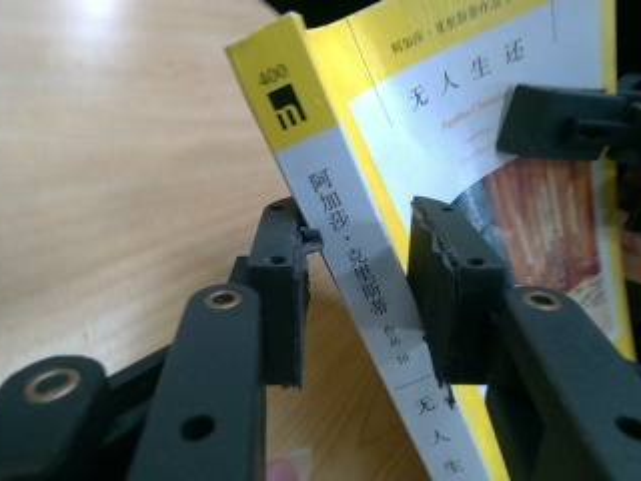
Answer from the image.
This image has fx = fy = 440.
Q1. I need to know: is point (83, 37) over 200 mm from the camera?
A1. Yes

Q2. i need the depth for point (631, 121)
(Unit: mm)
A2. Close to 157 mm.

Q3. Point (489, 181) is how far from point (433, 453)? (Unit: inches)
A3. Roughly 3.9 in.

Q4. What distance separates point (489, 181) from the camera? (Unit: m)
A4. The camera is 0.162 m from point (489, 181).

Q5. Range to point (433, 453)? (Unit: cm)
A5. It's 13.8 cm away.

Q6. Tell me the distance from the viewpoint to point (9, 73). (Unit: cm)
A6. Maybe 24.7 cm.

